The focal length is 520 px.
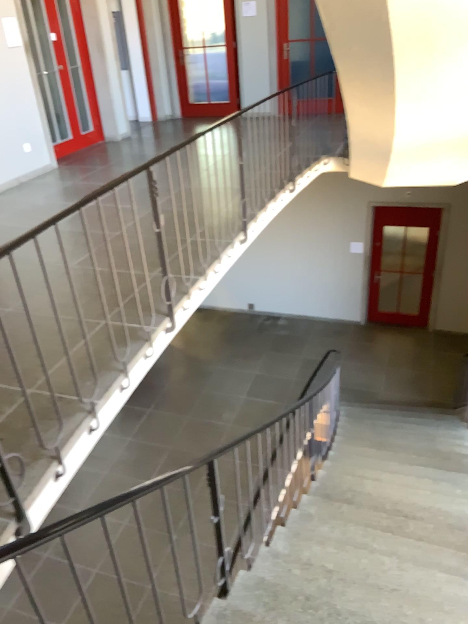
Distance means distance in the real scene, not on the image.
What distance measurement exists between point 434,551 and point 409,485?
109cm

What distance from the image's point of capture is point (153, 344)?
118 inches

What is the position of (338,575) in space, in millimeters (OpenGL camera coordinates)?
(579, -1477, -2867)

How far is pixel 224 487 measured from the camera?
2537 mm

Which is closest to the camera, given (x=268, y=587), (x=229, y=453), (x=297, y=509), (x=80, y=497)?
(x=80, y=497)

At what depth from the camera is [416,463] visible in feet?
16.2

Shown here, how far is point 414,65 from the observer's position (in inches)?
111

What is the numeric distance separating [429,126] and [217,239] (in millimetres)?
1723

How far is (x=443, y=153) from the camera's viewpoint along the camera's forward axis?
4.20 meters

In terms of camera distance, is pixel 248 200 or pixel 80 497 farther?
pixel 248 200

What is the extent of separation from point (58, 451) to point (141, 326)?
3.51ft

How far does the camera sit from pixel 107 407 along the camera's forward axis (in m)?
2.48

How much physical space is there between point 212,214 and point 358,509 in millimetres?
2376

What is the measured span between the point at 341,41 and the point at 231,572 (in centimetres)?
287

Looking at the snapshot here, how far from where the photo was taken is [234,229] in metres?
4.12

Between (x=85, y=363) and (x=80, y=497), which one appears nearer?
(x=80, y=497)

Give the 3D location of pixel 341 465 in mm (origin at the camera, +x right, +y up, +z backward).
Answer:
(967, -1432, -4680)

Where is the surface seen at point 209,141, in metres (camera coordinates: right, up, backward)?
(-0.16, 1.09, -3.48)

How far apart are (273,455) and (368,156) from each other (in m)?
2.85

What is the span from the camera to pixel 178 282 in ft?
11.8

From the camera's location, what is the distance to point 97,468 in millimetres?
2361

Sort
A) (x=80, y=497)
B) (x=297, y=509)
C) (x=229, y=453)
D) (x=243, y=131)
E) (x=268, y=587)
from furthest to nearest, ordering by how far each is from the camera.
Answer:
(x=243, y=131) > (x=297, y=509) > (x=268, y=587) > (x=229, y=453) > (x=80, y=497)
